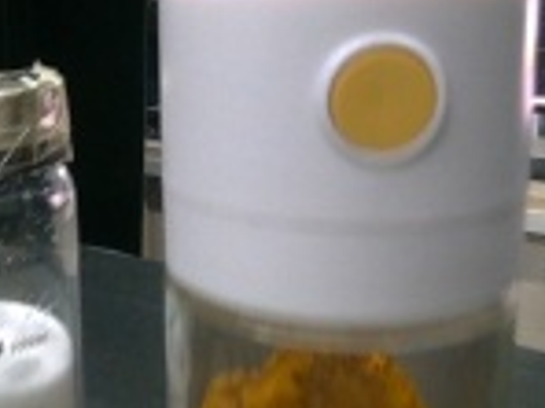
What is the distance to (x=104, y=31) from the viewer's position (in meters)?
1.555

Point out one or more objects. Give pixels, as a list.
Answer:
- white-capped jar (333, 340)

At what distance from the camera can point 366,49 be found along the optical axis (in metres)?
0.122

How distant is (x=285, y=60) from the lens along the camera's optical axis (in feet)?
0.404

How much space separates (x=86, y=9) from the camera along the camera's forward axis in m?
1.550

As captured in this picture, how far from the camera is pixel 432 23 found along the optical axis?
0.124 metres

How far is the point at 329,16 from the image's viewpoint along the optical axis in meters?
0.121

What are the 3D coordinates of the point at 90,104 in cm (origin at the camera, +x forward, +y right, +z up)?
(160.1, -37.3, 20.3)

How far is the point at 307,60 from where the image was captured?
0.122 m

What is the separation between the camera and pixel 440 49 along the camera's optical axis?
125mm
